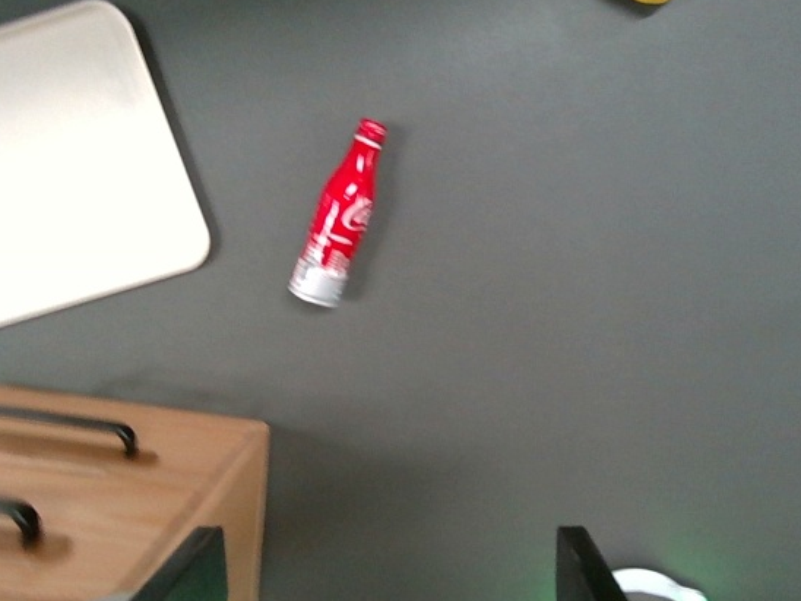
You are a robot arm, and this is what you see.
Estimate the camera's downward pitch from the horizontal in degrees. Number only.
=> 80
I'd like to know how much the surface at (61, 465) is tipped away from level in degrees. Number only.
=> 89
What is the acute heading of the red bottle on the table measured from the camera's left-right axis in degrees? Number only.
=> 68
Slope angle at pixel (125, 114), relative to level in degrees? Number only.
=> 0
